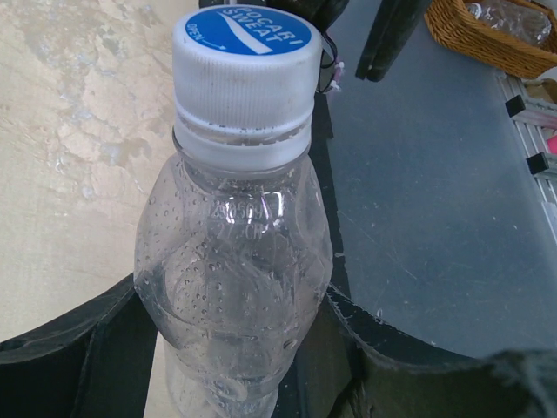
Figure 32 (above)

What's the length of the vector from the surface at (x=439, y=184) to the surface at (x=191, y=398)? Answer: 46.8 centimetres
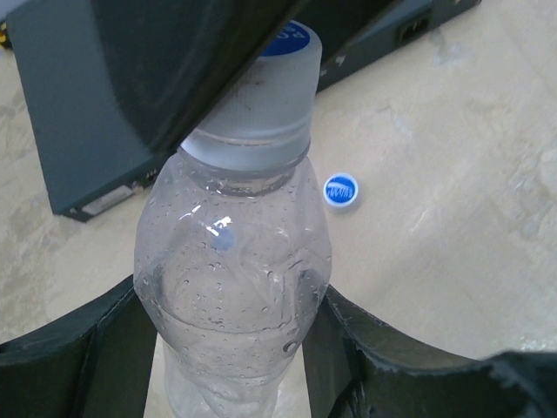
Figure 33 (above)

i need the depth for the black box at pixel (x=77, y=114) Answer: 36.4 centimetres
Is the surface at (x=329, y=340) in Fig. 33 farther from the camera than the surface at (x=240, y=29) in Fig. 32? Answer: Yes
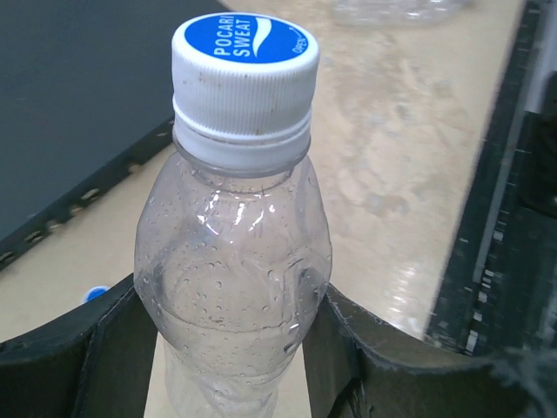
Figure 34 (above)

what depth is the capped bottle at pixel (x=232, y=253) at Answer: 8.7 centimetres
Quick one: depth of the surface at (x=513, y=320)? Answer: 37.0 centimetres
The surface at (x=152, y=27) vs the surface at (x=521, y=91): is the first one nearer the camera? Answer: Yes
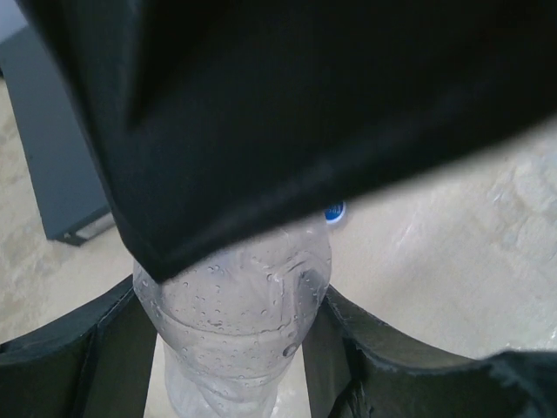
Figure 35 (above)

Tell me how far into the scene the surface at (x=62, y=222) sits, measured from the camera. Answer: 34.3 centimetres
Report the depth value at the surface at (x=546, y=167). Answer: 32.6 centimetres
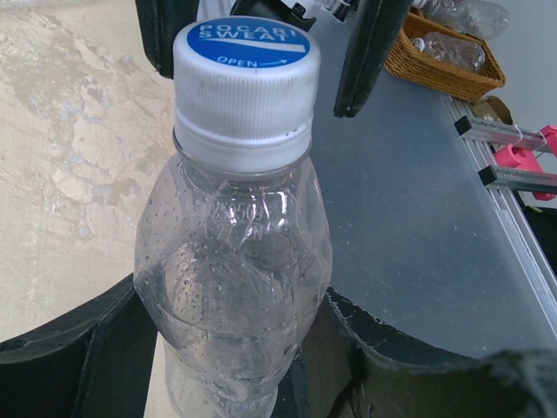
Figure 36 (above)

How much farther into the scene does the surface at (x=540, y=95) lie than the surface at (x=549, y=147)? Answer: 22.5 centimetres
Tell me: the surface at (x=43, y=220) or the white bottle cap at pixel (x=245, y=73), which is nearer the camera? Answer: The white bottle cap at pixel (x=245, y=73)
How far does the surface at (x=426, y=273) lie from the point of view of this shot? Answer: 52.4 centimetres
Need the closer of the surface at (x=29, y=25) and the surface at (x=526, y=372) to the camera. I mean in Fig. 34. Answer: The surface at (x=526, y=372)
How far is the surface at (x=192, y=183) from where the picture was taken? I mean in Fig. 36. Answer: 8.3 centimetres
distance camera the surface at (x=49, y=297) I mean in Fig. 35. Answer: 37.0 centimetres
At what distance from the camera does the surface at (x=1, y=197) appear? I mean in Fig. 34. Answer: 31.5 centimetres
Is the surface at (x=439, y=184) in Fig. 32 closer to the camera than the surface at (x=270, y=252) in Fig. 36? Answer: No
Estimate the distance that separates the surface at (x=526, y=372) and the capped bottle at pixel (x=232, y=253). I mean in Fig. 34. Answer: 6.2 centimetres
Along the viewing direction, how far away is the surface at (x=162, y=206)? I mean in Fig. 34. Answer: 9.1 centimetres
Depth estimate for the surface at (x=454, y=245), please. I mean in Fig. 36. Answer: 58.3 centimetres
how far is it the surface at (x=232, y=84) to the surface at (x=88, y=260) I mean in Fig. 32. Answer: 27.8 centimetres
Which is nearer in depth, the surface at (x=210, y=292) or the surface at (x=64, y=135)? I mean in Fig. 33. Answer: The surface at (x=210, y=292)
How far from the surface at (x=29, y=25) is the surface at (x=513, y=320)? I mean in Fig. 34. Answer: 58.6 centimetres
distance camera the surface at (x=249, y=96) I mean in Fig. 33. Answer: 6.7 centimetres
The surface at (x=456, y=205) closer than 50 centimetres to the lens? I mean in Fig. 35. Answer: Yes
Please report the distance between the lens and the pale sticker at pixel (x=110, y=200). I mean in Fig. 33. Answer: 36.2 centimetres
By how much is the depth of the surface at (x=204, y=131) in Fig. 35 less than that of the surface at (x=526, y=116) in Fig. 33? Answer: 26.7 centimetres
